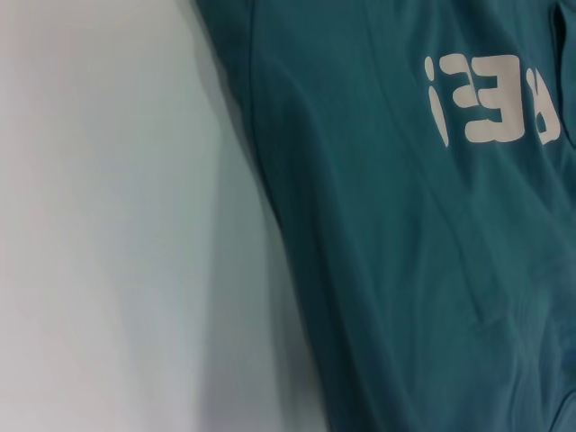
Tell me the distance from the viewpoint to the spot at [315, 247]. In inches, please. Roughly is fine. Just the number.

8

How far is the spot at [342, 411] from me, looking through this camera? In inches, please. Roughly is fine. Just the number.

8

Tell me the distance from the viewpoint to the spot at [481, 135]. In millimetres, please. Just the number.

320

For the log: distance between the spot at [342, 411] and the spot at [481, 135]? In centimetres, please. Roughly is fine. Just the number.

19

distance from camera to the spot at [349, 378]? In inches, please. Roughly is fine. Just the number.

8

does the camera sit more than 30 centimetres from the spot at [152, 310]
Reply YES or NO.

NO

